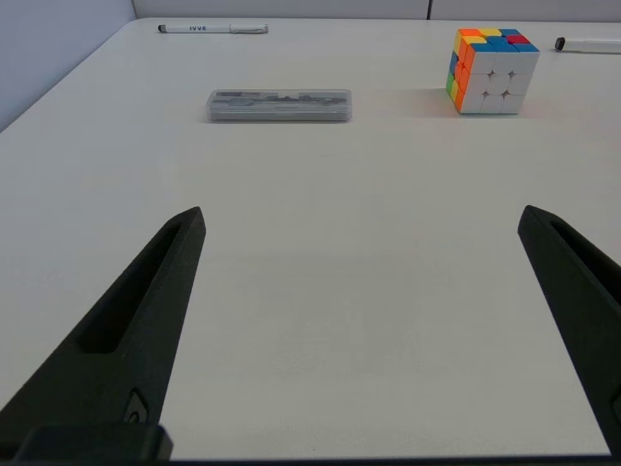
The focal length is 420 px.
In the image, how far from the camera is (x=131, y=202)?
0.946 feet

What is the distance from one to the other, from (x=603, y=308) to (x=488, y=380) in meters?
0.116

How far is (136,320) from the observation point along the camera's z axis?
0.079 metres

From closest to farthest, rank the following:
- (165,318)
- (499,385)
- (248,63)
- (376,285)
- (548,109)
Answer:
(165,318) → (499,385) → (376,285) → (548,109) → (248,63)

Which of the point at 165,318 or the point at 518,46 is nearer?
the point at 165,318

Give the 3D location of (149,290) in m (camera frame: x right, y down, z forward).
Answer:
(-0.033, 0.012, 0.087)

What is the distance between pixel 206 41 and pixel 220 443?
0.494 m

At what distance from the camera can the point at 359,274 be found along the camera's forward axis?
231mm

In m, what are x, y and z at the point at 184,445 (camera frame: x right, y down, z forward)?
(-0.050, 0.085, 0.167)

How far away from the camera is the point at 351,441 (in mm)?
164

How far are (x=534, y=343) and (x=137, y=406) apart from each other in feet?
0.600

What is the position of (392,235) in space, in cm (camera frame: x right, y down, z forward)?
(5.0, 0.2, 25.3)

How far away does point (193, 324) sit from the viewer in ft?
0.695

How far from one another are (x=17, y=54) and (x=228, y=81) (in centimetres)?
18.6

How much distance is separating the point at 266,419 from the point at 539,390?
0.119 meters

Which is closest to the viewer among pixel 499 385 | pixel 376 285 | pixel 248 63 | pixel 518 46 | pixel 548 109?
pixel 499 385

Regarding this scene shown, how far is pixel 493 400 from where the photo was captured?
0.173 meters

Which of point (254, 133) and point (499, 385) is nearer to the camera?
point (499, 385)

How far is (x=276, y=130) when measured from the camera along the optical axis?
0.355 meters

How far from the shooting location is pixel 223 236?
0.259 m

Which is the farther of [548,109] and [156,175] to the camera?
[548,109]

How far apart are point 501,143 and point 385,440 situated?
259 millimetres

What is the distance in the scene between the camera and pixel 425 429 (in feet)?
0.545
